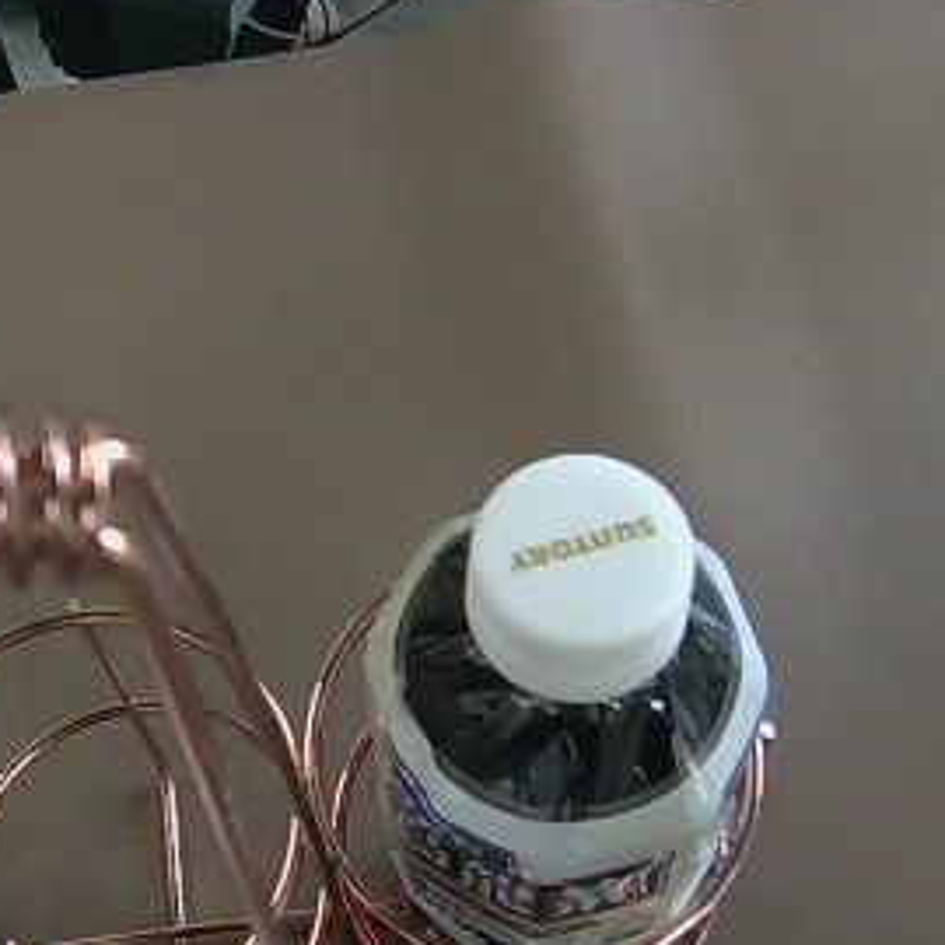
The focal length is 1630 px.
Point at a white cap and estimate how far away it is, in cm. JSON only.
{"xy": [579, 558], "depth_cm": 21.9}
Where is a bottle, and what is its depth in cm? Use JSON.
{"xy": [561, 656], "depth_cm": 22.0}
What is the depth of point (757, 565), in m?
0.45
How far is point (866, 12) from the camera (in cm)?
53.2
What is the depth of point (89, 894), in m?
0.43
